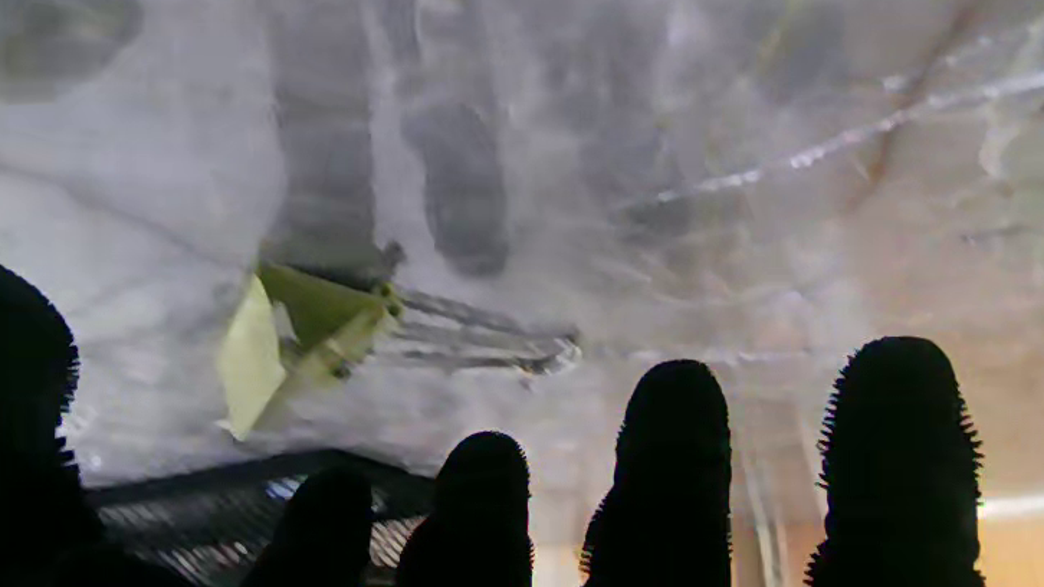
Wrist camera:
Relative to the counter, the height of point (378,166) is 0 mm.
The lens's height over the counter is 69 mm.
